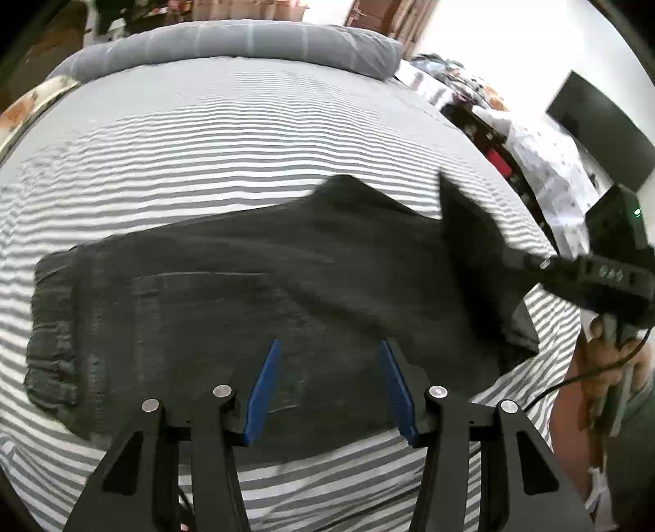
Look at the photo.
**What's the camera's distance to the spot at pixel (504, 187) in centimeters?**
Its depth is about 55.4 cm.

**What's the z-distance of the dark pants @ (229, 286) from the camera in centimeters?**
It's 18.6 cm away.

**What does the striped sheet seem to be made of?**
Woven fabric, perhaps cotton

**What's the camera depth reading for the spot at pixel (303, 486) in centimeters?**
It's about 13.6 cm away.

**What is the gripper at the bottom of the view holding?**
It doesn't appear to be holding anything.

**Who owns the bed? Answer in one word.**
Unknown

**In this image, is the striped bed @ (245, 135) over 40 cm away from the camera? (Y/N)**
N

